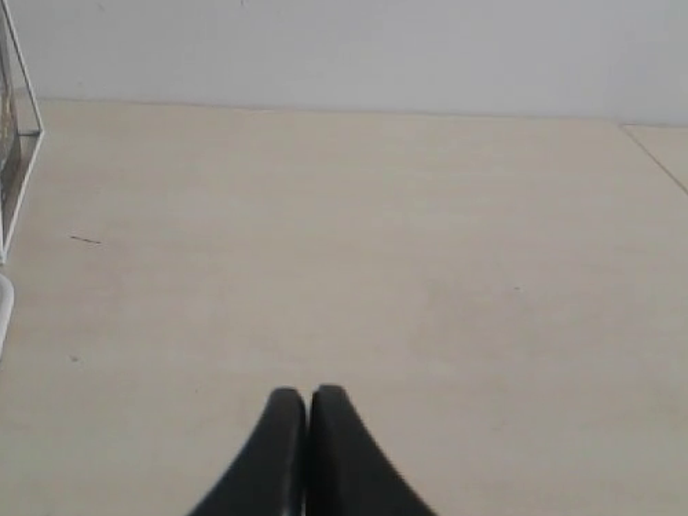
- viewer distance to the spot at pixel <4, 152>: 480 millimeters
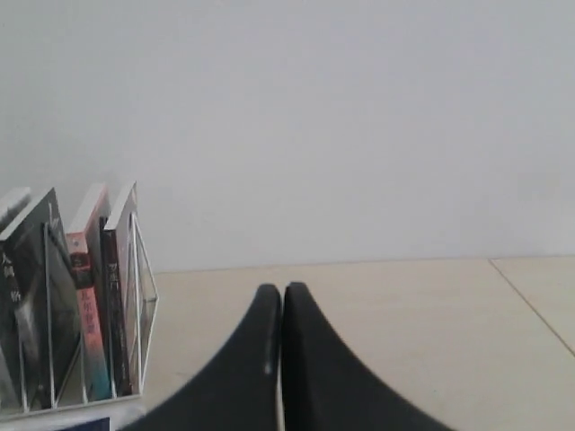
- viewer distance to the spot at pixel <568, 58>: 660 millimeters
